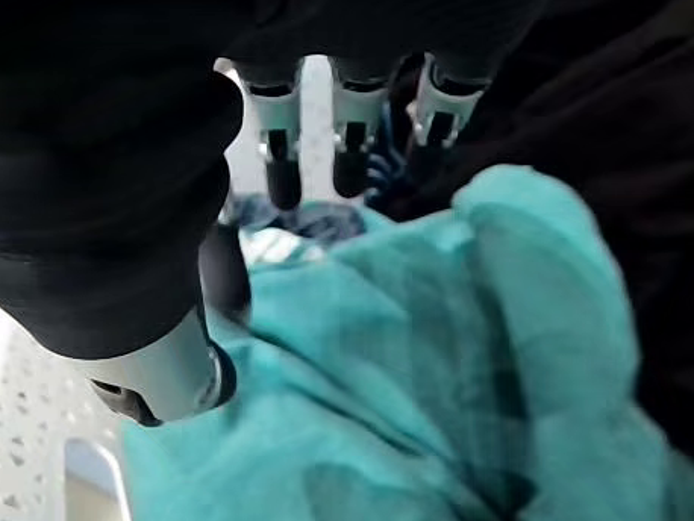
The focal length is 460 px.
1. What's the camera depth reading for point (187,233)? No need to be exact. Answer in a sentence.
The distance from the camera to point (187,233) is 7 cm.
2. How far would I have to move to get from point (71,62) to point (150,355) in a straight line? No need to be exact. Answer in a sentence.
From point (71,62) to point (150,355) it is 6 cm.
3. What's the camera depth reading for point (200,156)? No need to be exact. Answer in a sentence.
Point (200,156) has a depth from the camera of 6 cm.
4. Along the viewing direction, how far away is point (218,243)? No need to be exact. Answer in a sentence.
From the lens, point (218,243) is about 15 cm away.
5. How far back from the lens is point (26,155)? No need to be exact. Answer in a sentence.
Seen from the camera, point (26,155) lies at a depth of 5 cm.
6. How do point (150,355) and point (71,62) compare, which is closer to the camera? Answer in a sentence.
In the comparison between point (150,355) and point (71,62), the closer to the camera is point (71,62).
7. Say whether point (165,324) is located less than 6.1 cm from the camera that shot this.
no
